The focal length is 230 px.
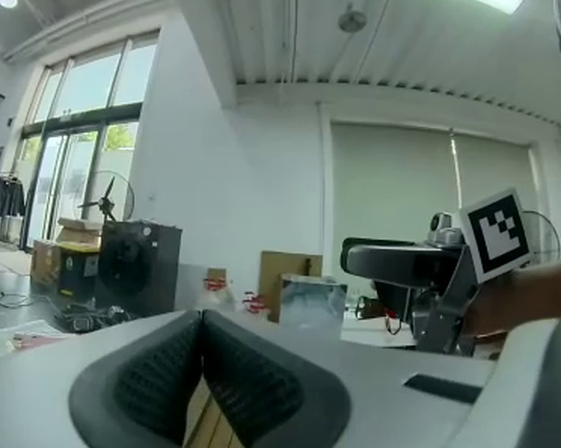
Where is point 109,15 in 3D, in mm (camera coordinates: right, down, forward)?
(-3230, -4476, 2721)

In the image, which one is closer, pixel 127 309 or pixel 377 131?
pixel 127 309

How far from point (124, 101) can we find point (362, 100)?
12.845 feet

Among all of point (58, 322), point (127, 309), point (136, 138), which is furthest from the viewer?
point (136, 138)

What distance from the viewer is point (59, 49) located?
9.115 ft

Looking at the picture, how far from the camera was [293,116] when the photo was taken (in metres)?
2.835

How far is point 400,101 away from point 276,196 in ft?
7.013

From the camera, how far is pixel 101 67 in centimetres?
319.1

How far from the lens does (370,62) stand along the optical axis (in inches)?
93.97

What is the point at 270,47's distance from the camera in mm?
2122

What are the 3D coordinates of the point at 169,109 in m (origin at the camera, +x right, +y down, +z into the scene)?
(-1.512, -1.671, 2.752)

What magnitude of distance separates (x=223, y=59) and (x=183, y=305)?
287.9 centimetres

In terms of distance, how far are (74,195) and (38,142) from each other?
210.2 centimetres

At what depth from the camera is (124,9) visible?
2.728m

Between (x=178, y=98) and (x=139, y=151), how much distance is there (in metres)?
0.985

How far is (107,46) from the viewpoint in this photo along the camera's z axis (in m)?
3.240

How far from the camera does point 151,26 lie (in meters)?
3.158

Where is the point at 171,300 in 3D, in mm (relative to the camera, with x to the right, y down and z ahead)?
(-1083, 832, 2134)

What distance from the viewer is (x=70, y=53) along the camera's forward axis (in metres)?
3.052

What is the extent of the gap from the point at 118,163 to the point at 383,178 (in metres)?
3.958

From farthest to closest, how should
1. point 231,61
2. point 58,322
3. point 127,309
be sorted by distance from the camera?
point 231,61, point 127,309, point 58,322

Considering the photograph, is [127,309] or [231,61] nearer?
[127,309]

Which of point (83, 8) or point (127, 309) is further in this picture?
point (83, 8)
